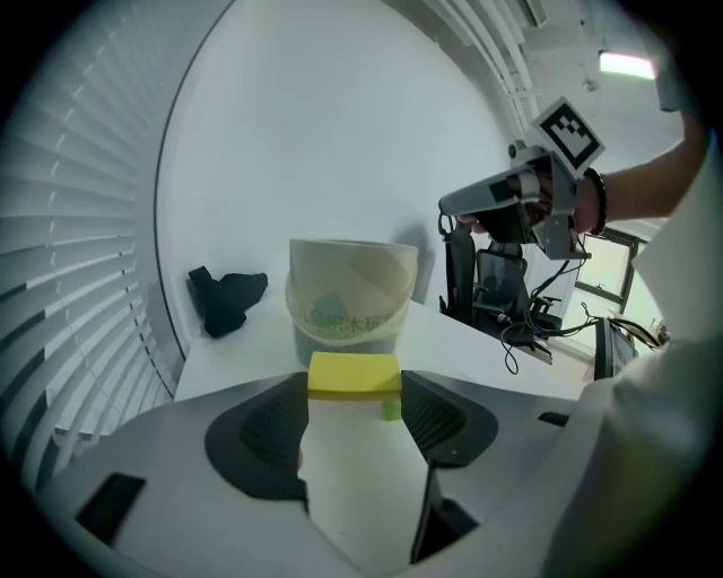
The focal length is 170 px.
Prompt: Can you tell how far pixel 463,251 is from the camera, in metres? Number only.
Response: 0.576

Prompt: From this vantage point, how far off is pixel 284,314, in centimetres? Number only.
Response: 39.8

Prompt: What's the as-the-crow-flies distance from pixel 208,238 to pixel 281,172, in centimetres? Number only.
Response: 31.1

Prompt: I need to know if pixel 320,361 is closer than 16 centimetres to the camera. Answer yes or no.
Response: yes

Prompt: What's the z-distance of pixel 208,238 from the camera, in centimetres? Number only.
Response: 39.5

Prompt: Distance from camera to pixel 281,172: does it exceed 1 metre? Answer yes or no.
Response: no

